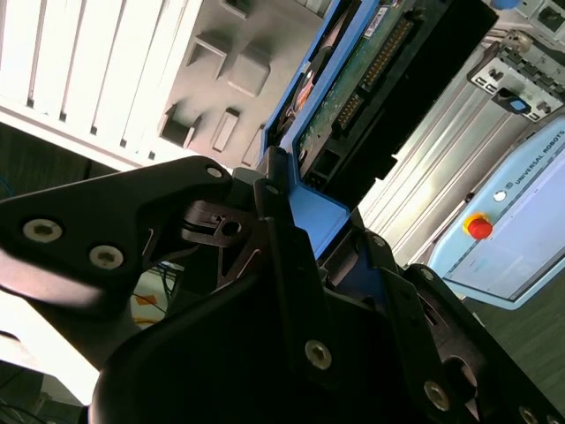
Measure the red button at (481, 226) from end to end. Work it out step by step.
Real size ≈ 2.9 cm
Endpoints: (472, 236), (487, 221)
Apparent size = √((487 − 472)² + (236 − 221)²) = 21 px
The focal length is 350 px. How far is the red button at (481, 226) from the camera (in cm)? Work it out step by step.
Distance = focal length × real size ÷ apparent size = 350 × 2.9 ÷ 21 = 48.3 cm
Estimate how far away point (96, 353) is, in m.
0.064
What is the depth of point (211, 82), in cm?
42.1
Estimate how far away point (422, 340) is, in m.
0.085
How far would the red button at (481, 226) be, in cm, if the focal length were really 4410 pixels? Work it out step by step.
Distance = focal length × real size ÷ apparent size = 4410 × 2.9 ÷ 21 = 609.0 cm
